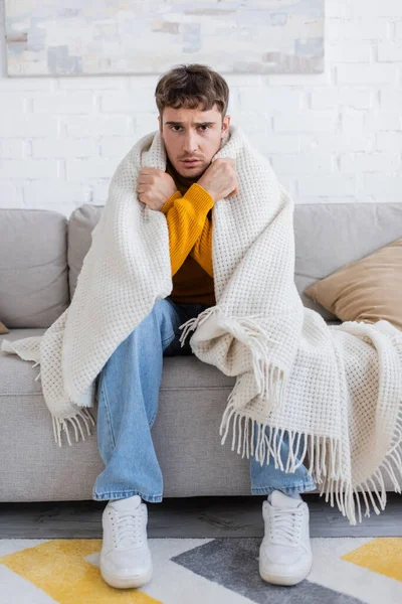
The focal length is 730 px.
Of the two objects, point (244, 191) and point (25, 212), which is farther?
point (25, 212)

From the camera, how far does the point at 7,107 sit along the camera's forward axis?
8.20ft

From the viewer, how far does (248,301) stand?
60.1 inches

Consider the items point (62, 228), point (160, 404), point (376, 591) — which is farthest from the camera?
point (62, 228)

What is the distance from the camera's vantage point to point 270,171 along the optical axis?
1.79 metres

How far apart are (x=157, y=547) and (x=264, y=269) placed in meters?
0.62

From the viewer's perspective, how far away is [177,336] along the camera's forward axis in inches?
66.2

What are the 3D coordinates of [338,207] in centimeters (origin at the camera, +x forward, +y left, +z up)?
(223, -42, 29)

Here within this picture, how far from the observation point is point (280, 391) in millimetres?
1407

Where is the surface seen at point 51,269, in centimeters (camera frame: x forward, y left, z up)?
(221, 45, 10)

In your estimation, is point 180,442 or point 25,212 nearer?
point 180,442

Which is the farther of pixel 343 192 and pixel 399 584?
pixel 343 192

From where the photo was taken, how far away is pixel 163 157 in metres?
1.76

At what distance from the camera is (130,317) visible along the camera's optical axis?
57.7 inches

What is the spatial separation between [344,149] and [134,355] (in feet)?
4.55

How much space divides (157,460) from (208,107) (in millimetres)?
815

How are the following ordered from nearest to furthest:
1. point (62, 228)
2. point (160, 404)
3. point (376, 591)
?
point (376, 591)
point (160, 404)
point (62, 228)

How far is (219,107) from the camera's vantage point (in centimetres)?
174

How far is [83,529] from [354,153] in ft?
5.16

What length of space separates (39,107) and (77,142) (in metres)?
0.18

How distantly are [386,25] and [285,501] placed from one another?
68.5 inches

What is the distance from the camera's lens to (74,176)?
252cm

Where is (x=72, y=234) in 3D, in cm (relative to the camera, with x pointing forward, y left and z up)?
(222, 39, 21)
